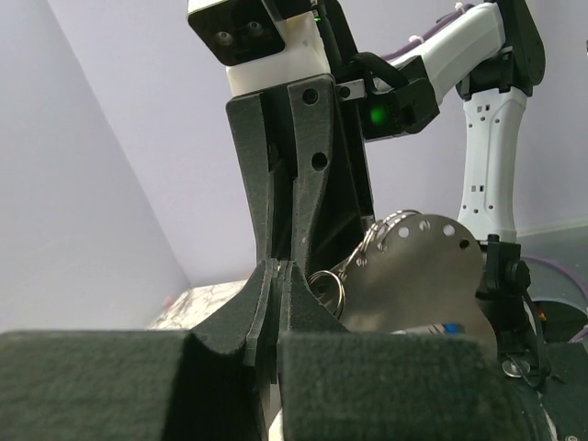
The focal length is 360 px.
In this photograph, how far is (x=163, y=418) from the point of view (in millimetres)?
35

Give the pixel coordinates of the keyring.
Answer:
(342, 296)

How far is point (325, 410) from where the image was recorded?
0.099ft

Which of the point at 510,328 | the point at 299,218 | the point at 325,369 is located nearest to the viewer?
the point at 325,369

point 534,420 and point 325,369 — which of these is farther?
point 534,420

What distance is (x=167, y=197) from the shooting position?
978 millimetres

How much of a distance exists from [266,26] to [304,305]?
146mm

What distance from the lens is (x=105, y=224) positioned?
2.822ft

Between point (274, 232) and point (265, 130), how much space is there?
0.054 m

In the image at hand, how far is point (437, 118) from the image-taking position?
69.9 cm

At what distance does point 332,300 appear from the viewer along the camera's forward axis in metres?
0.184

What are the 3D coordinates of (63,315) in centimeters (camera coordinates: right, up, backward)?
(-48.2, -18.7, -73.6)

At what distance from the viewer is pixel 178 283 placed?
1.052 m

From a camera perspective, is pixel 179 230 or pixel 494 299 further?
pixel 179 230

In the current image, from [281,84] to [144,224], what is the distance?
88.1cm

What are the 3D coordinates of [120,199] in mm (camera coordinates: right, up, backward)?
(-449, 64, -913)

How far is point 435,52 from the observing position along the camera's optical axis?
0.348 meters
